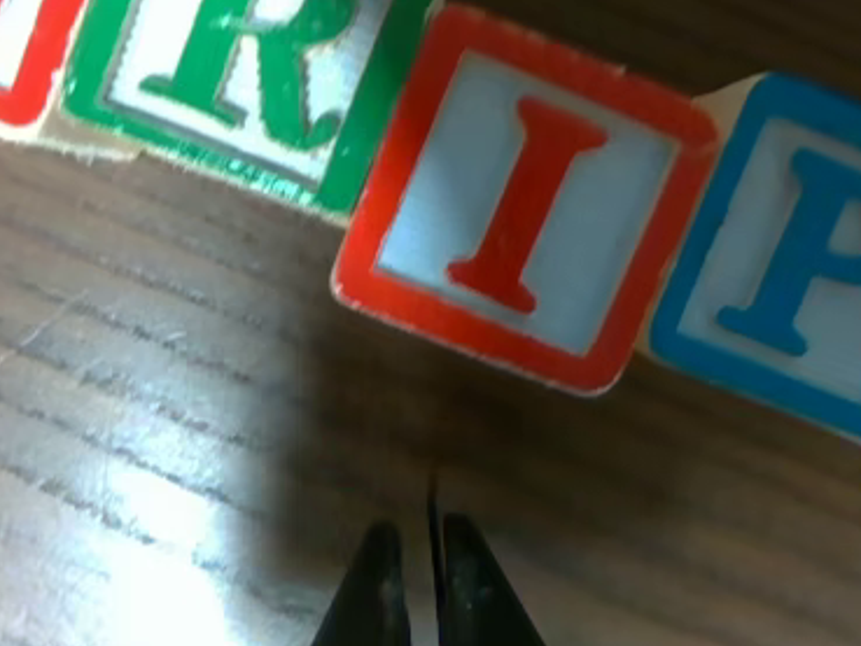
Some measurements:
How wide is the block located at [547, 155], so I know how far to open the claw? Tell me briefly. The breadth of the block located at [547, 155] is about 3.0 centimetres.
